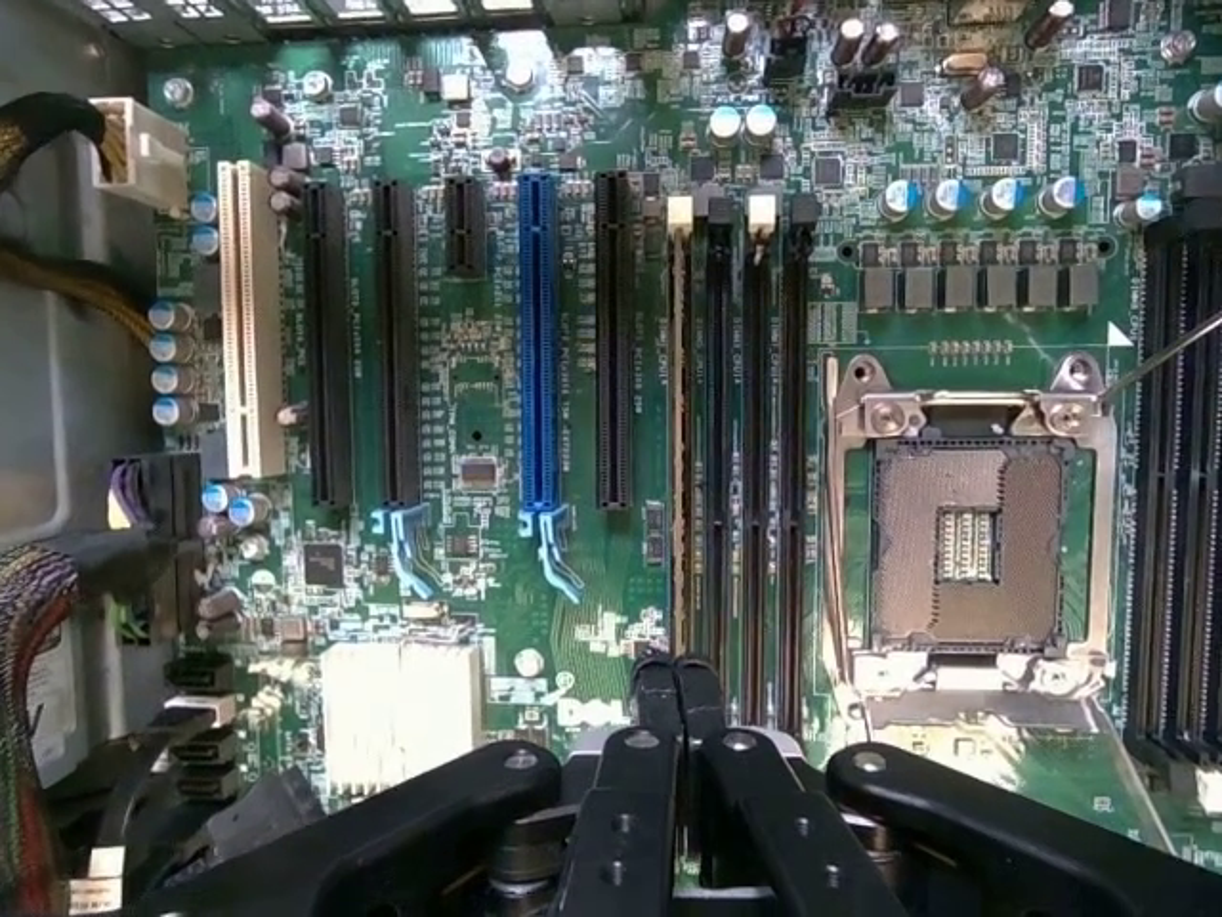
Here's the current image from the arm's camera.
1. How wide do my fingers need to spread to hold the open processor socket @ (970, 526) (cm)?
7.7 cm
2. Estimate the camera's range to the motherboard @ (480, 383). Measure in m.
0.214 m
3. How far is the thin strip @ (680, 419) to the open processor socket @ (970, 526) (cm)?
8.4 cm
